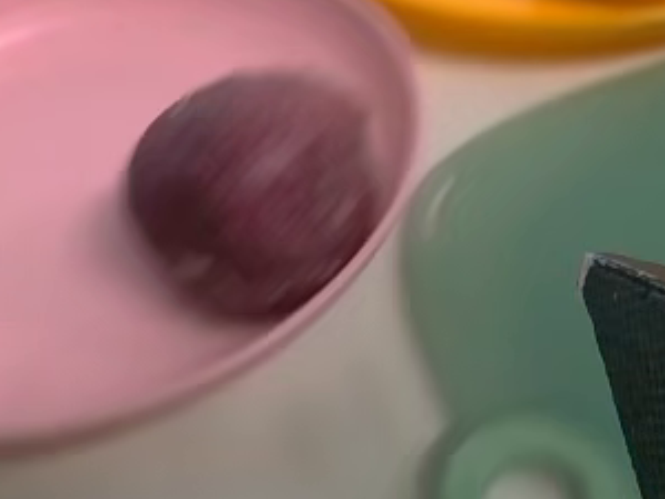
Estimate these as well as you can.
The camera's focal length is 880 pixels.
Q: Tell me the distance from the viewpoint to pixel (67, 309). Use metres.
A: about 0.221 m
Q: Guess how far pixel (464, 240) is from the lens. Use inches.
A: about 9.0 in
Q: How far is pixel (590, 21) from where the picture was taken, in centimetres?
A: about 26.8 cm
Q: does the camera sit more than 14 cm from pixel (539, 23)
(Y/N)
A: Y
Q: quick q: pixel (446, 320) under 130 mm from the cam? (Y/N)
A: N
